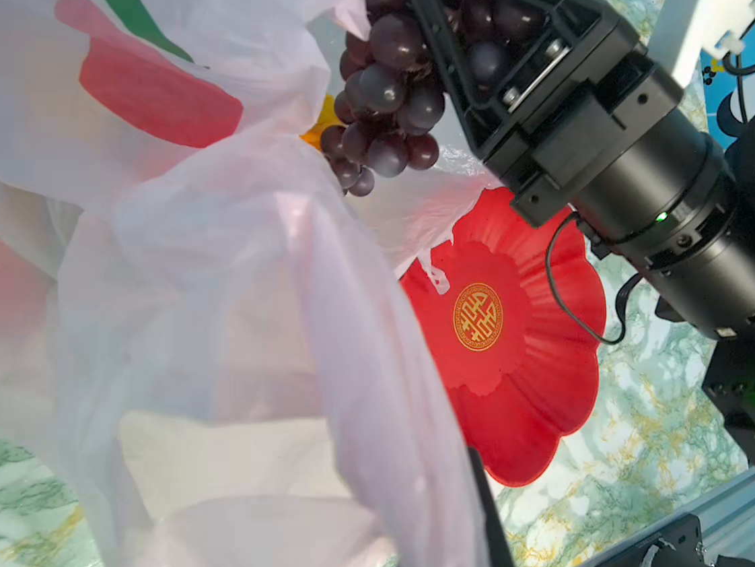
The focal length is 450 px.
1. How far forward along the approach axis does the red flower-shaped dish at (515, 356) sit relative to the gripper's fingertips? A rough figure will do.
29cm along the approach axis.
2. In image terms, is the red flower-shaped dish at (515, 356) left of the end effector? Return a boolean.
false
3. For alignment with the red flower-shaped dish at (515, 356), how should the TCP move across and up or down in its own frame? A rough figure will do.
It's 7cm right and 24cm down.
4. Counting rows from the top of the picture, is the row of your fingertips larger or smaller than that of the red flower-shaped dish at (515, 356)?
The row number is larger for the fingertips.
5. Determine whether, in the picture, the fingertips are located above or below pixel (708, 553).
In the picture, the fingertips are above pixel (708, 553).
